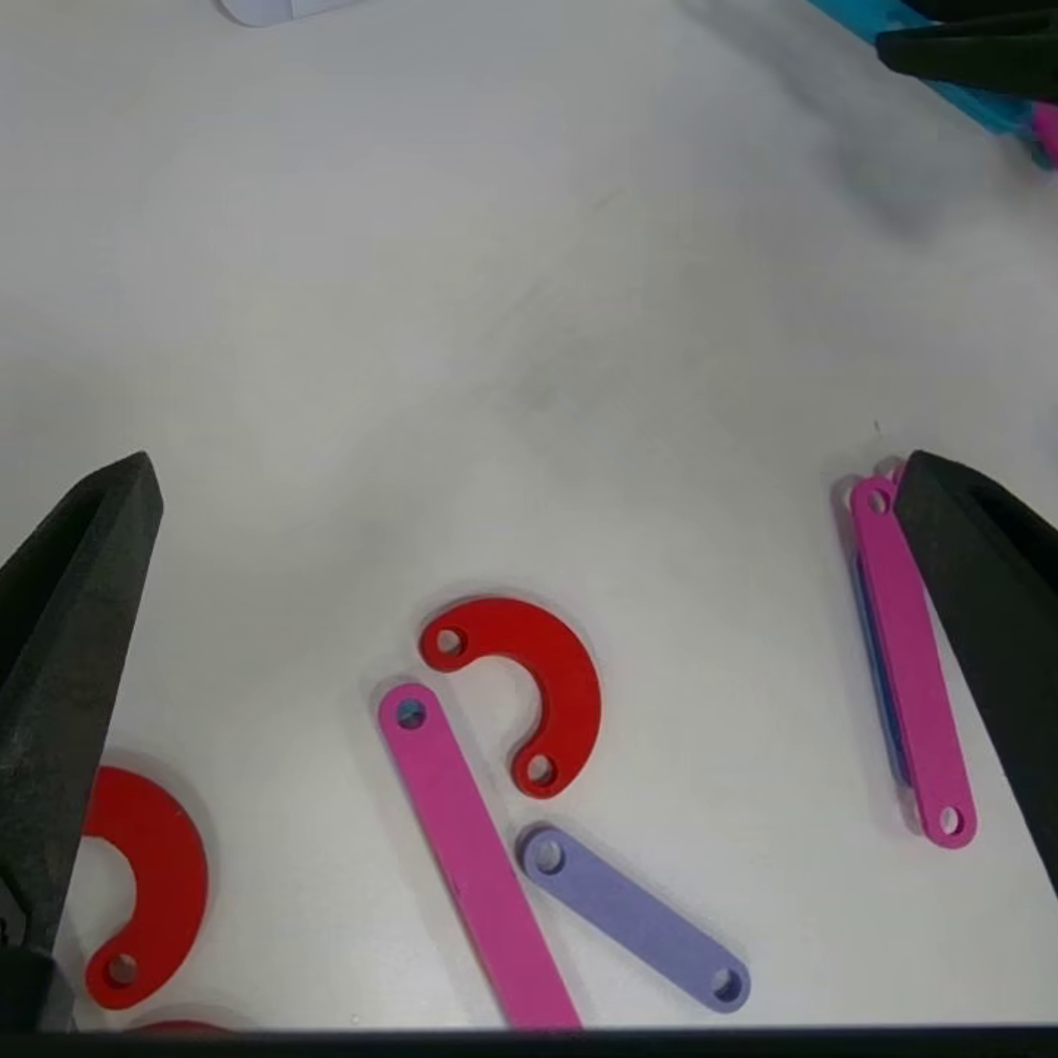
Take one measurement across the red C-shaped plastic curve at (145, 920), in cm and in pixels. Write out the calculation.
Real size ≈ 6.2 cm
Endpoints: (144, 777), (146, 998)
Apparent size = √((146 − 144)² + (998 − 777)²) = 221 px
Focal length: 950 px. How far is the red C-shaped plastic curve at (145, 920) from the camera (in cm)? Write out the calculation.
Depth = focal length × real size ÷ apparent size = 950 × 6.2 ÷ 221 = 26.7 cm
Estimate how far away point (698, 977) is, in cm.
30.1
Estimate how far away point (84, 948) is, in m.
0.27
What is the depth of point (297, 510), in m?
0.31
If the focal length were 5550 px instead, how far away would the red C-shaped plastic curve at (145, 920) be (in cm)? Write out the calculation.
Depth = focal length × real size ÷ apparent size = 5550 × 6.2 ÷ 221 = 155.7 cm
